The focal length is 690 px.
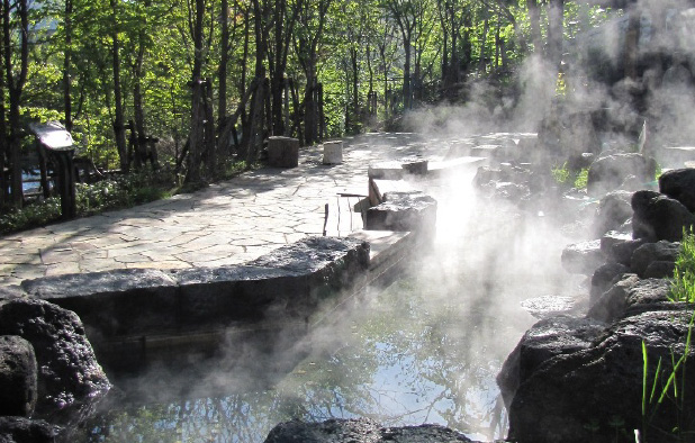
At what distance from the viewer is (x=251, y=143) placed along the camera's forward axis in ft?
43.7

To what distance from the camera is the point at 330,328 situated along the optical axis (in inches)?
187

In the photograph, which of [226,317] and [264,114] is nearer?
[226,317]

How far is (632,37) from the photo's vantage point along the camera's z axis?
1560cm

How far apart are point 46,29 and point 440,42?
900 inches

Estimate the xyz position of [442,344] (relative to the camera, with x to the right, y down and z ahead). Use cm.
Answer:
(62, 80, 446)

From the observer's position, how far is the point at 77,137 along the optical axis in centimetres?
1174

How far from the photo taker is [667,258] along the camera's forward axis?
13.6ft

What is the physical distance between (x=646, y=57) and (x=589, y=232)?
43.9 feet

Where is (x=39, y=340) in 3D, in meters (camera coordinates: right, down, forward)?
(-1.59, 0.61, 3.56)

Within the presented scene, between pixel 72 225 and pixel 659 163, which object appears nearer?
pixel 72 225

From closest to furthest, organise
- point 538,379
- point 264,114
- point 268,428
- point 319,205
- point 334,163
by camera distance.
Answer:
point 538,379
point 268,428
point 319,205
point 334,163
point 264,114

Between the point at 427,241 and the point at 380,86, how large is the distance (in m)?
28.4

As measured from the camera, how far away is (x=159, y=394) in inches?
149

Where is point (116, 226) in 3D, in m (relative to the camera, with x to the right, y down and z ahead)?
(-2.50, 0.05, 7.43)

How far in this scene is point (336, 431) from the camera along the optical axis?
244 centimetres

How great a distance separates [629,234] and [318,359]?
275 centimetres

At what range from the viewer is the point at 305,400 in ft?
12.0

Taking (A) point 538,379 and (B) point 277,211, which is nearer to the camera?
(A) point 538,379

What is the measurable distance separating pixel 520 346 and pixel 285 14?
13.6m

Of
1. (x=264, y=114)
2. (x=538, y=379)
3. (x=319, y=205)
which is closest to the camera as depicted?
(x=538, y=379)

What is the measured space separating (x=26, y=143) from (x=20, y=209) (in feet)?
16.8

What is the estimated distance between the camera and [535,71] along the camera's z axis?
16.4m
